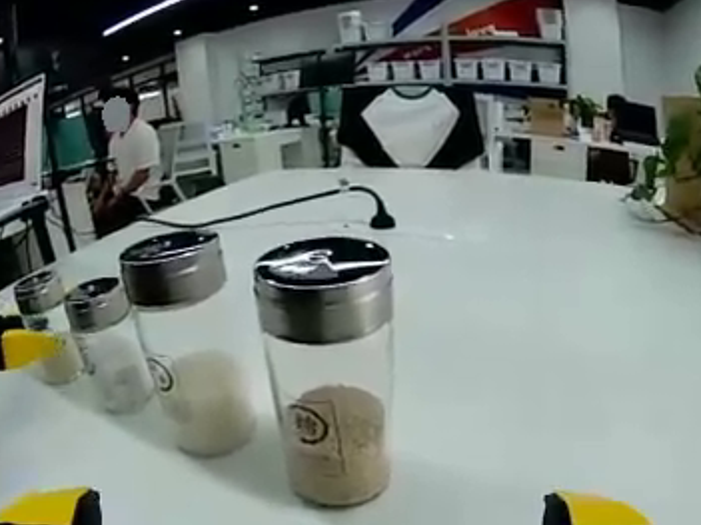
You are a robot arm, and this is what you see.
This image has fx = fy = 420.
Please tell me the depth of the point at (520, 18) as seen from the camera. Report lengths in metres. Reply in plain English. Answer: I'd say 4.22 m.
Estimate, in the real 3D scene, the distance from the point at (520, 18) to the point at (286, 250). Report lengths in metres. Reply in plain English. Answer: Looks like 5.46 m.
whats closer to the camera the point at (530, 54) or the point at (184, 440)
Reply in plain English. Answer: The point at (184, 440) is in front.
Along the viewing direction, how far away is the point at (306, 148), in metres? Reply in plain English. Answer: Approximately 4.21 m.
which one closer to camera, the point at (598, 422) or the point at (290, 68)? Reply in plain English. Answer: That's the point at (598, 422).
